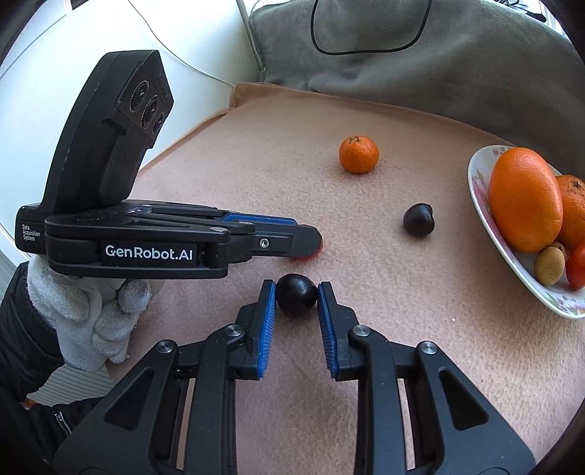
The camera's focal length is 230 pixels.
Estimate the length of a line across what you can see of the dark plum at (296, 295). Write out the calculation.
Real span ≈ 2.5 cm
Edge pixels: (296, 273), (296, 318)
Apparent span = 318 − 273 = 45 px
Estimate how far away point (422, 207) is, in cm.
13.8
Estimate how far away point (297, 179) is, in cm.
21.2
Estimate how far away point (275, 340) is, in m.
0.120
